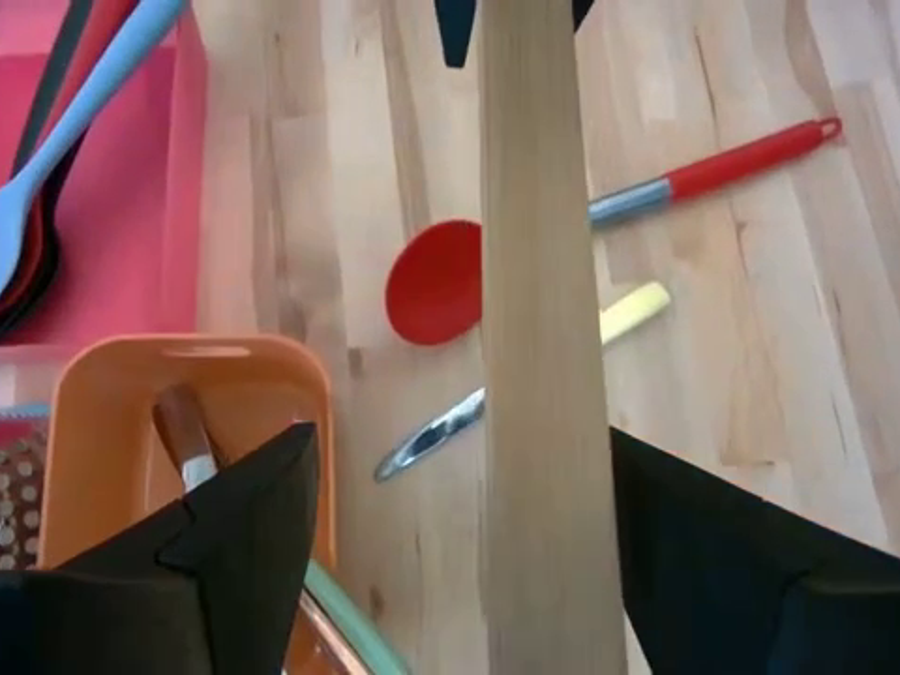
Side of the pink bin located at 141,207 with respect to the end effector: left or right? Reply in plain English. Left, as far as I can tell.
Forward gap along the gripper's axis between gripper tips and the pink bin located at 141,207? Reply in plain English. Still 0.324 meters.
